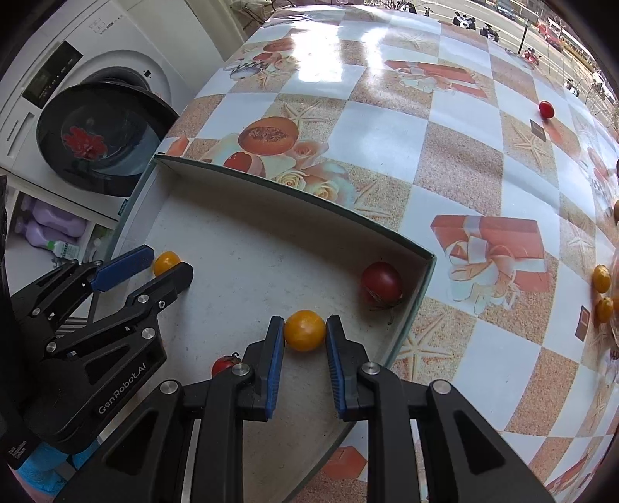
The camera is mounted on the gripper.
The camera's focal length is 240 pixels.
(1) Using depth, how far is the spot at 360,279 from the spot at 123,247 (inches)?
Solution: 7.4 in
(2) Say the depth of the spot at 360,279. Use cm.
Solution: 13.1 cm
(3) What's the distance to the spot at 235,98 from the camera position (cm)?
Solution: 19.3 cm
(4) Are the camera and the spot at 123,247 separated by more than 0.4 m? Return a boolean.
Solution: false
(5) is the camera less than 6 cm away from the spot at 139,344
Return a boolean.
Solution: false
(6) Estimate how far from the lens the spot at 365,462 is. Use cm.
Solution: 10.9 cm
